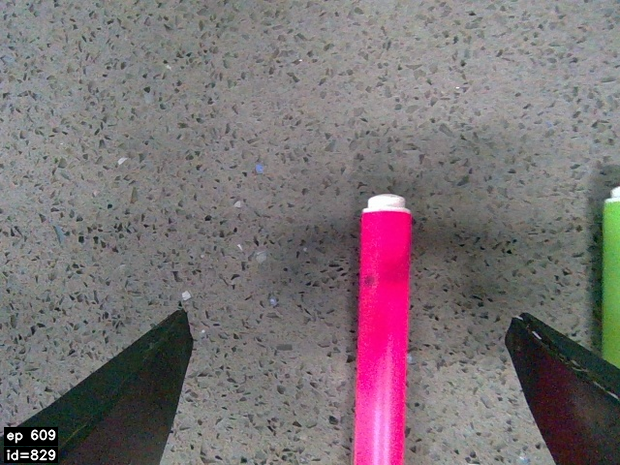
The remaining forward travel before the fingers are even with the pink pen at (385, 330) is 1.3 cm.
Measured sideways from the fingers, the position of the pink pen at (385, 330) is 1.5 cm right.
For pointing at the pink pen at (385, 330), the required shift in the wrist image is down.
